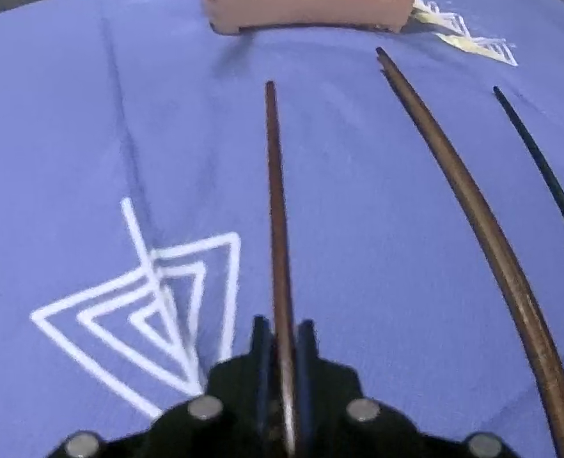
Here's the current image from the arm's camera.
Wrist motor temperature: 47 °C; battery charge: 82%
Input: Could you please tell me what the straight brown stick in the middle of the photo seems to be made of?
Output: It seems to be made of wood.
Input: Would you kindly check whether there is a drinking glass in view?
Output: No, there is no drinking glass in view.
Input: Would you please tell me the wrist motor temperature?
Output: The wrist motor temperature is 47 °C.
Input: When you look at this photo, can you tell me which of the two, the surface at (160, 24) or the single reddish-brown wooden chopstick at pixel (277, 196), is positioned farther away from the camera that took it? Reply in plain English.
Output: For the surface at (160, 24) versus the single reddish-brown wooden chopstick at pixel (277, 196), the deeper object is the surface at (160, 24).
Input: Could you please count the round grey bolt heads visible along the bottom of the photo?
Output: Four bolt heads.
